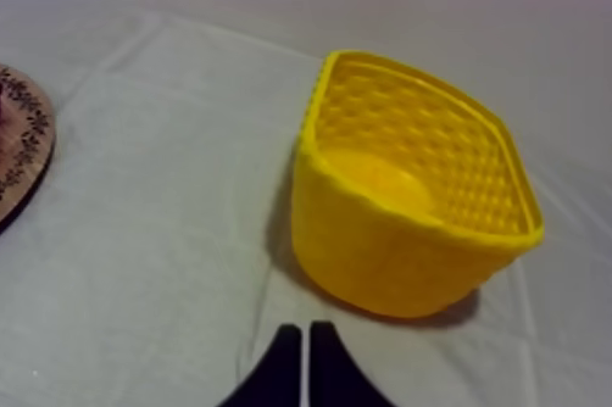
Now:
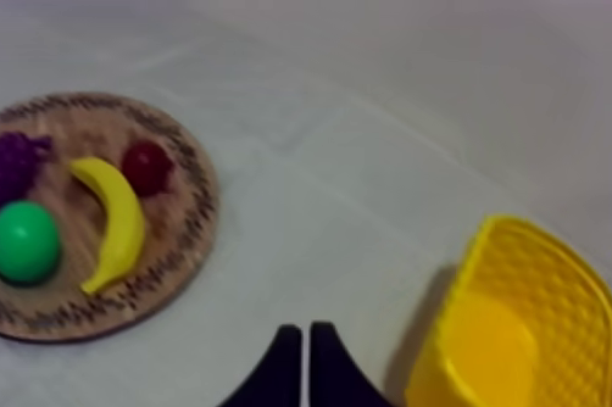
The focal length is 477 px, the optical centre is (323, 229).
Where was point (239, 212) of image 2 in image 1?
[76, 126]
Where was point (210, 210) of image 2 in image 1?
[45, 126]
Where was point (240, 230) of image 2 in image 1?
[80, 141]
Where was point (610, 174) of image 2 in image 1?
[454, 27]
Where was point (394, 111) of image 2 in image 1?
[222, 23]
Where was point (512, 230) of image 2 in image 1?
[361, 67]
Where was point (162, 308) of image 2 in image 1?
[8, 227]
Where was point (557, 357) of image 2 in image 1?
[452, 191]
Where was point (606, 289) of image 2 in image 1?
[479, 106]
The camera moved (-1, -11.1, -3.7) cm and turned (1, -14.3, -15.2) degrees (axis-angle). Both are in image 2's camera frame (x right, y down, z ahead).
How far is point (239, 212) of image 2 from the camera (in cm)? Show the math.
Match in image 1: (76, 126)
Lens distortion: too large to triangulate
Depth: about 45.6 cm
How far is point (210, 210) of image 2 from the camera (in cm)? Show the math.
Match in image 1: (45, 126)
Lens distortion: too large to triangulate
Depth: about 43.0 cm
